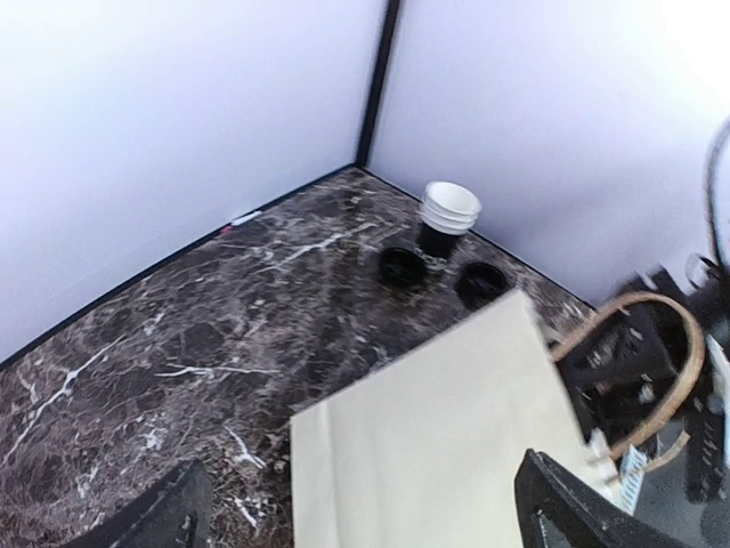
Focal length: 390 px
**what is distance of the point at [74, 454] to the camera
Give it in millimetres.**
Somewhere near 362 millimetres.

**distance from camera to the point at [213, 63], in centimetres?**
It's 50.5 centimetres away.

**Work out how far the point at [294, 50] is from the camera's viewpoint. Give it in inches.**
The camera is 24.1 inches from the point at [294, 50].

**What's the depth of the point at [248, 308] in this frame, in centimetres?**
Looks like 57.5 centimetres.

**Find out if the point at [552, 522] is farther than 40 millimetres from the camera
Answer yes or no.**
Yes.

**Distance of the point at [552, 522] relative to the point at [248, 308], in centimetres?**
Somewhere around 54.7 centimetres.

